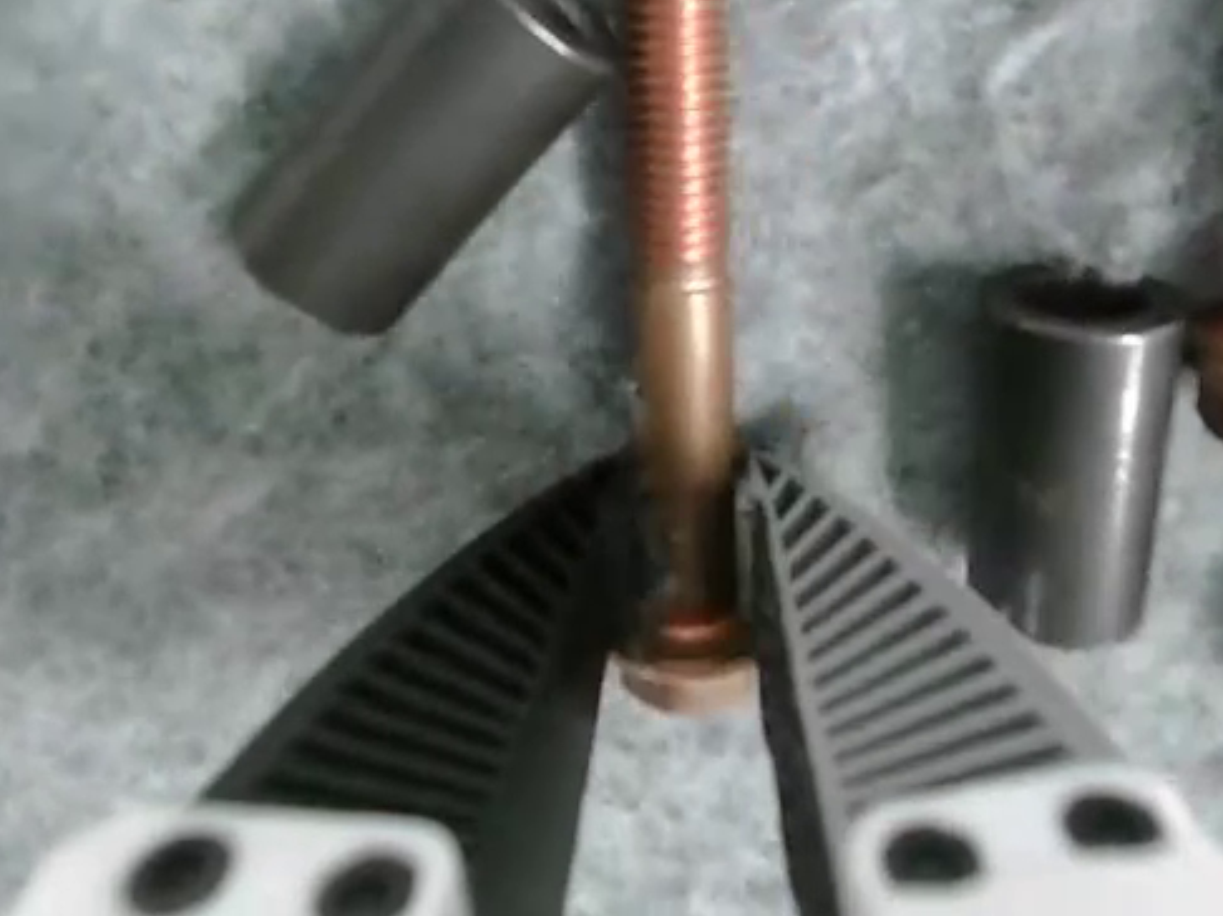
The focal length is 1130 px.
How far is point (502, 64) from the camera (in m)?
0.09
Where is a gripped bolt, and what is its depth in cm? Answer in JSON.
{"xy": [673, 217], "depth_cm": 10.0}
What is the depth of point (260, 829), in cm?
7.3
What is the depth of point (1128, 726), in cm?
12.9
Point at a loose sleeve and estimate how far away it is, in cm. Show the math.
Position in the image: (413, 129)
Endpoints: (335, 78), (507, 191)
Size in the image = sqrt((507 - 335)^2 + (191 - 78)^2) = 206 px
Actual size ≈ 1.7 cm
Depth = focal length * actual size / size in the image = 1130 * 1.7 / 206 = 9.3 cm
